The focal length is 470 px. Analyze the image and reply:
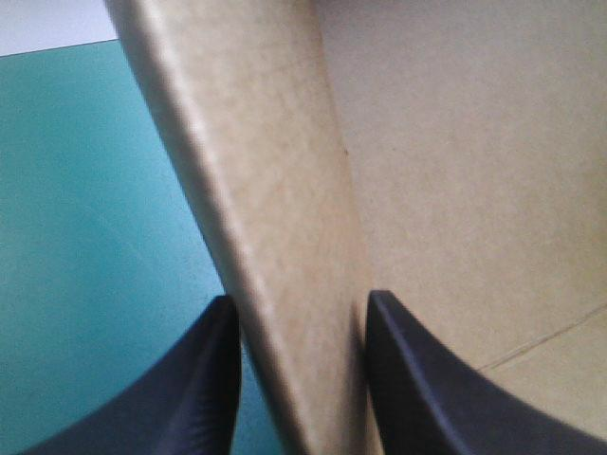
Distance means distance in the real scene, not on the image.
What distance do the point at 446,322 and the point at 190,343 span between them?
0.130 metres

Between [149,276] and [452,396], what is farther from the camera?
[149,276]

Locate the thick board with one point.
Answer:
[285,246]

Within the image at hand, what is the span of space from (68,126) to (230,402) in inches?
18.12

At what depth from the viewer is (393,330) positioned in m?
0.094

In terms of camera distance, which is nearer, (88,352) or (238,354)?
(238,354)

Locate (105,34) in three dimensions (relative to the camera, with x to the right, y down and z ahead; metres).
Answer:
(-0.221, -0.194, 0.541)

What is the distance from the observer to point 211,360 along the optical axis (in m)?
0.087

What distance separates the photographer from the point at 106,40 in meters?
0.539

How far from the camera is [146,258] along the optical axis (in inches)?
16.82

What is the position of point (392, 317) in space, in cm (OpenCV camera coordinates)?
(2.0, 2.4, 9.9)

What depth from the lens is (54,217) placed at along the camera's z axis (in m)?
0.440

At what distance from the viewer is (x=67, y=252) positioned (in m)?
0.425

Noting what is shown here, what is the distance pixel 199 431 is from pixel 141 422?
1.3 cm

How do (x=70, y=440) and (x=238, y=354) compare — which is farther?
(x=238, y=354)

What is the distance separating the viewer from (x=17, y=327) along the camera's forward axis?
39.3 cm

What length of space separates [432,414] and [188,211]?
15.89 inches

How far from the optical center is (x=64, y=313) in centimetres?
40.1
